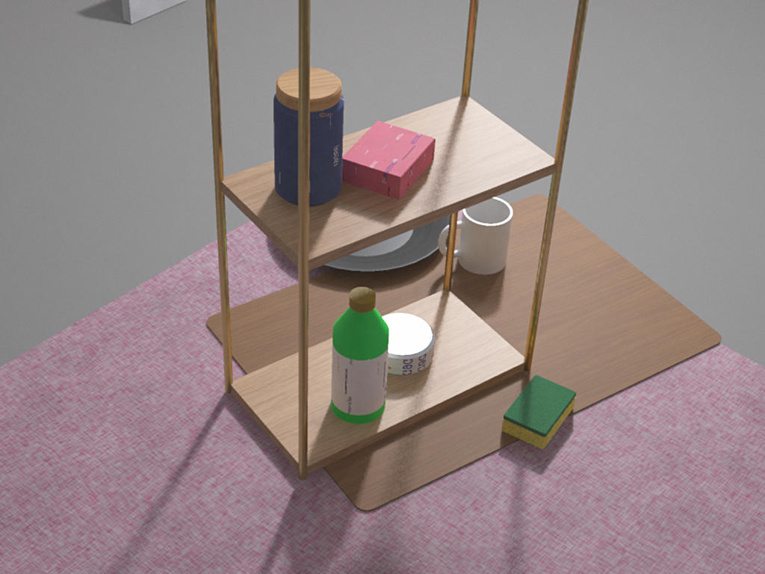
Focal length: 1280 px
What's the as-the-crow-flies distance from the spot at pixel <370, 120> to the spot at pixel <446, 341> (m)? Approx. 1.72 m
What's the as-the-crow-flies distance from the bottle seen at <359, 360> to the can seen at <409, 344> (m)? Approx. 0.14 m
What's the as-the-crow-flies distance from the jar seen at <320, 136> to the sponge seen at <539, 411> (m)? Approx. 0.46 m
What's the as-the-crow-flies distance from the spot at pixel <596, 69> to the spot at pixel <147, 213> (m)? Approx. 1.35 m
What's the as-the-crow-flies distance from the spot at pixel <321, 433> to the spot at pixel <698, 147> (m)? Approx. 2.02 m
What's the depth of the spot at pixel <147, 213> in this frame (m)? Approx. 2.94 m
